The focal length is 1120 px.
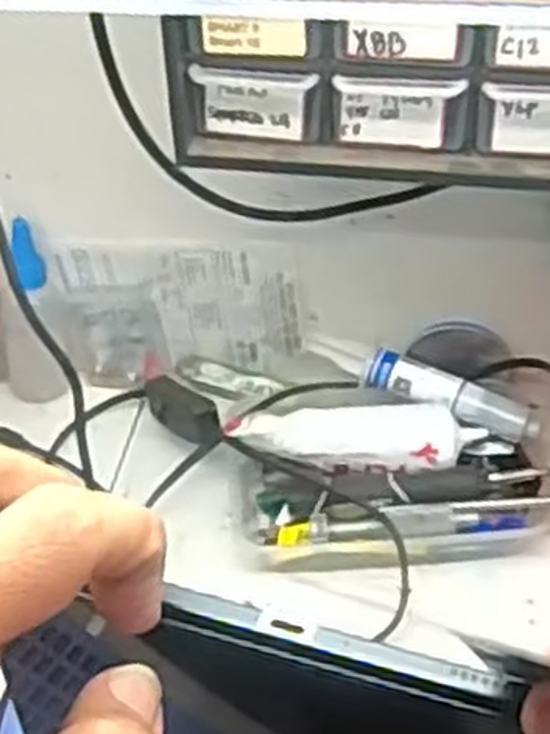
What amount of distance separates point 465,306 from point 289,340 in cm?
10.3

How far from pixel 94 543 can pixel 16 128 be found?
16.60 inches

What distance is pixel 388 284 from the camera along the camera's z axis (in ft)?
2.144

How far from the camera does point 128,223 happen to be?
0.635 metres

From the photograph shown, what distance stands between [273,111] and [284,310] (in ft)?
0.714

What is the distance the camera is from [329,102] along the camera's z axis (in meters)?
0.432

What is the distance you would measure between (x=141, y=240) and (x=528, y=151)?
27.1 cm

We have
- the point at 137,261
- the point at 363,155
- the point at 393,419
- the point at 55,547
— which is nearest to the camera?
the point at 55,547

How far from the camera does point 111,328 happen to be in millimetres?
675

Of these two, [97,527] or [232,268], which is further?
[232,268]

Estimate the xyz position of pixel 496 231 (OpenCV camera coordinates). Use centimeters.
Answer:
(12.4, -7.6, 63.7)

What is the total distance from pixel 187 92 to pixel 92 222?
21.2 cm

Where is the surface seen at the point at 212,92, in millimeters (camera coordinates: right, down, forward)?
(-24, -106, 437)

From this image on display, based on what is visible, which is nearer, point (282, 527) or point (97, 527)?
point (97, 527)

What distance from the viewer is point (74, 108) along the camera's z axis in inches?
23.38

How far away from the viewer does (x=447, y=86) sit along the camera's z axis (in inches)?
16.45

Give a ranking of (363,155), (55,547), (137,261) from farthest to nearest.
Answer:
1. (137,261)
2. (363,155)
3. (55,547)

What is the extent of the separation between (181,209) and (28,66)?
0.109m

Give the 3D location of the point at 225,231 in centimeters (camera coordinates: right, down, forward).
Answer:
(-2.8, -7.4, 61.7)

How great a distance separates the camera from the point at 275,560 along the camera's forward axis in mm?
578

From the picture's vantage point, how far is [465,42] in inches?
16.06

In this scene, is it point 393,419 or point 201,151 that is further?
point 393,419

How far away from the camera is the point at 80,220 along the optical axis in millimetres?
638
